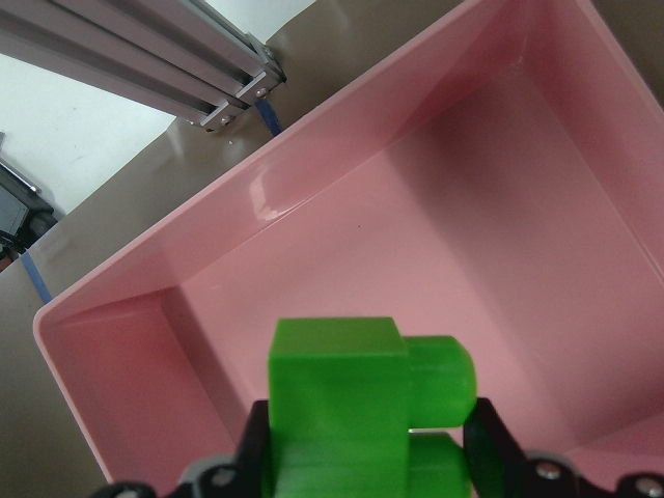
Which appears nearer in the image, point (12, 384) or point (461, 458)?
point (461, 458)

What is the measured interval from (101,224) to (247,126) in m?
0.146

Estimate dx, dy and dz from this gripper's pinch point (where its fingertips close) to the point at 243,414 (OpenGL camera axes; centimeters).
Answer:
(-7.9, -6.2, -18.7)

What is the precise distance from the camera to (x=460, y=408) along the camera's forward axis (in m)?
0.135

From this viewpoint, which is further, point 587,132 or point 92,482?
point 92,482

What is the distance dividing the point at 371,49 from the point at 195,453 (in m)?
0.289

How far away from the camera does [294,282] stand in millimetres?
331

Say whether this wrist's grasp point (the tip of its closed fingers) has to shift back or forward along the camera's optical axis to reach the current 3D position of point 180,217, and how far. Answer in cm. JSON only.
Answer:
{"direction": "forward", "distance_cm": 8.5}

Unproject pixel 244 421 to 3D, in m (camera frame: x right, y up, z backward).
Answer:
(-0.068, -0.127, -0.346)

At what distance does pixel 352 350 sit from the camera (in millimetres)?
128

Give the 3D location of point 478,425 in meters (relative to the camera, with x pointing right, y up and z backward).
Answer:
(0.040, -0.051, -0.135)

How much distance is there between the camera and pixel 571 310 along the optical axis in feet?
0.935

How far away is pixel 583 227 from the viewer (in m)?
0.281

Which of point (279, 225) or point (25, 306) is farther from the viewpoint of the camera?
point (25, 306)

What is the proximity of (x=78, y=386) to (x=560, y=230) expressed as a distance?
0.294 meters

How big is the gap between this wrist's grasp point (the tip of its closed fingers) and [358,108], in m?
0.147

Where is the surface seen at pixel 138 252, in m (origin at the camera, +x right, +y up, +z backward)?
(-0.108, -0.004, -0.259)

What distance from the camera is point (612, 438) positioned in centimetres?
28.1

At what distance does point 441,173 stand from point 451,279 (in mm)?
67

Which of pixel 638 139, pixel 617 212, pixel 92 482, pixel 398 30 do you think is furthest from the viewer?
pixel 92 482

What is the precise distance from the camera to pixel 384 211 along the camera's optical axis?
311 mm

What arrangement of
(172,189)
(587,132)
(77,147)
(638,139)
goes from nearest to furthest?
(638,139)
(587,132)
(172,189)
(77,147)

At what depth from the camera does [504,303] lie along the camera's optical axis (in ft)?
0.967

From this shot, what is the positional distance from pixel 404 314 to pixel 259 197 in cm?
11.9

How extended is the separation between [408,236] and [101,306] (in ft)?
0.656

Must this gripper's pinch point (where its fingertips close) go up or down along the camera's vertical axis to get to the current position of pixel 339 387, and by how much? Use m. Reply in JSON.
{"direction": "up", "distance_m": 0.023}

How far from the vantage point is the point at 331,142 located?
25.5 centimetres
